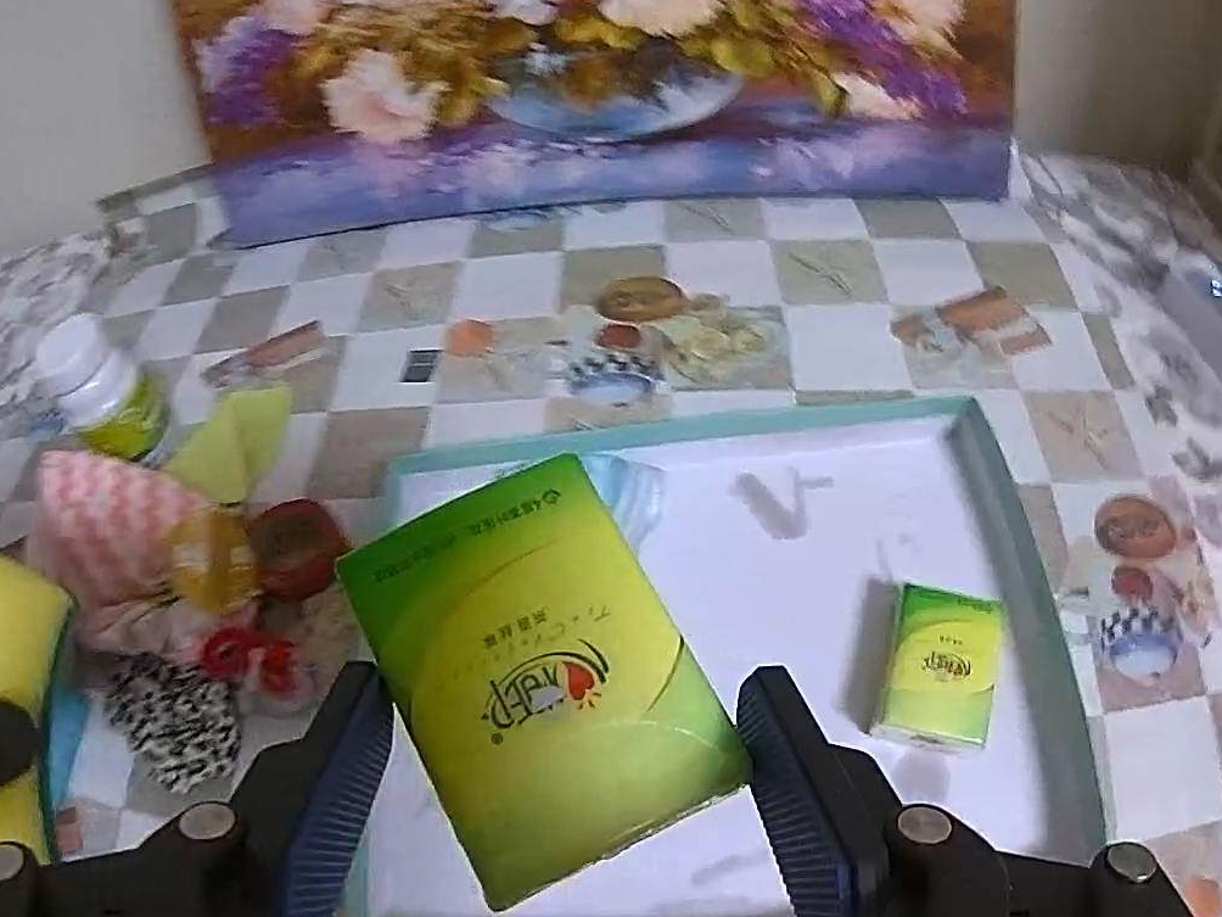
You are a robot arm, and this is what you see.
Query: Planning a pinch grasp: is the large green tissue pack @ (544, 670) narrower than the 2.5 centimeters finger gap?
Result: no
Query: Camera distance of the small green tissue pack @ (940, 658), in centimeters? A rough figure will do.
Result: 26
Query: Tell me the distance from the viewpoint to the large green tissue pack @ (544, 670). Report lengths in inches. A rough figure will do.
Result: 4
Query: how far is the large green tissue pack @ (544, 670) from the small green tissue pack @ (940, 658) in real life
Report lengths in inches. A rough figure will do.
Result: 9
